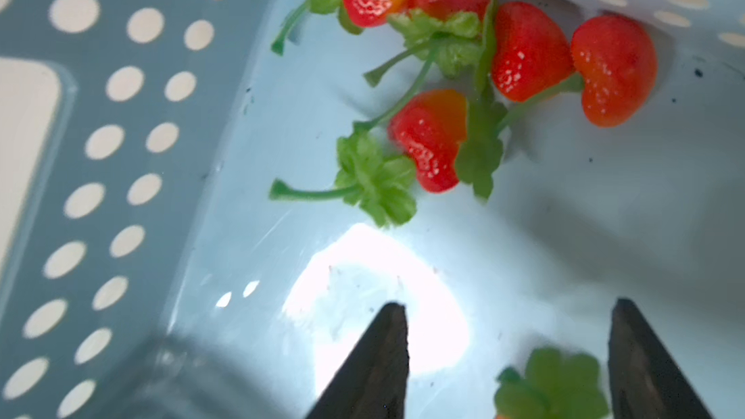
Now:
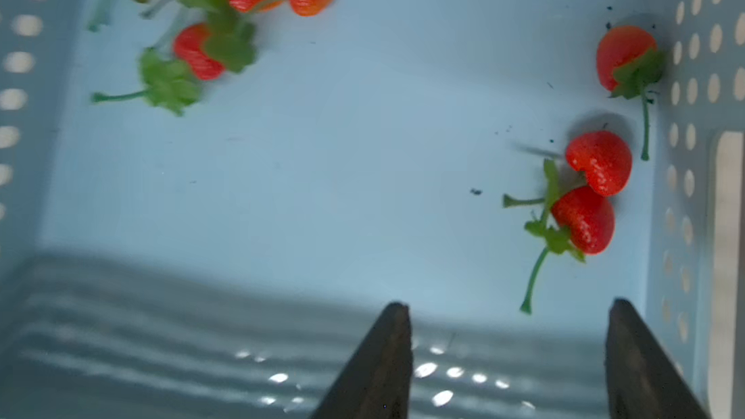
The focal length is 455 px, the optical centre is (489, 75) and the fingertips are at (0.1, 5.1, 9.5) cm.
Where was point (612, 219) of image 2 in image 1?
out of view
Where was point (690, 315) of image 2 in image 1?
out of view
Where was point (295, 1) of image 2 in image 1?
[591, 100]
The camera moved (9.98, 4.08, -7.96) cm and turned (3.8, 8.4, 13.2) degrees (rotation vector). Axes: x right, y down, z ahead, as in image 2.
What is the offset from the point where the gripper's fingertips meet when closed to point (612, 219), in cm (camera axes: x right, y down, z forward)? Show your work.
Same point in image 1: out of view, so can't triangulate
Estimated depth ≈ 18.8 cm
Right of the camera ≈ 5.1 cm
Down from the camera ≈ 5.5 cm
Offset = (right, down, depth) - fingertips = (5.1, 5.5, 18.8) - (0.1, 5.1, 9.5) = (5.0, 0.4, 9.3) cm
Would closing now pinch that exact spot? no
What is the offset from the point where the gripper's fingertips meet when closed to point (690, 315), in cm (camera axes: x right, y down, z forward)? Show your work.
Same point in image 1: out of view, so can't triangulate
Estimated depth ≈ 14.7 cm
Right of the camera ≈ 6.5 cm
Down from the camera ≈ 7.2 cm
Offset = (right, down, depth) - fingertips = (6.5, 7.2, 14.7) - (0.1, 5.1, 9.5) = (6.4, 2.1, 5.2) cm
Would closing now pinch that exact spot? no
